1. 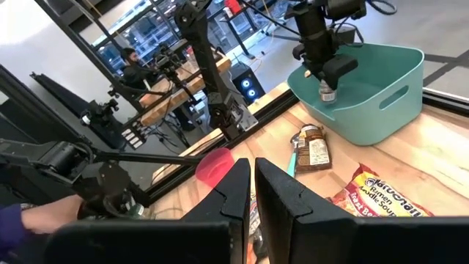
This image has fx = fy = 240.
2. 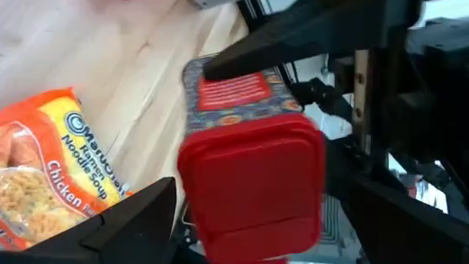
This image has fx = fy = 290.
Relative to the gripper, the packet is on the left.
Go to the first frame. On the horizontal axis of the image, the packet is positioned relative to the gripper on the right.
